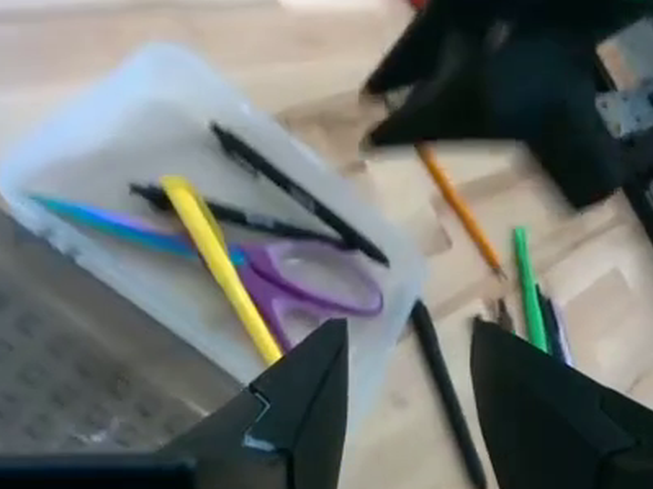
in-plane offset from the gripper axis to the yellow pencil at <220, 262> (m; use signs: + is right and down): -0.093, 0.054
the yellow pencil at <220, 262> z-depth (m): 0.304
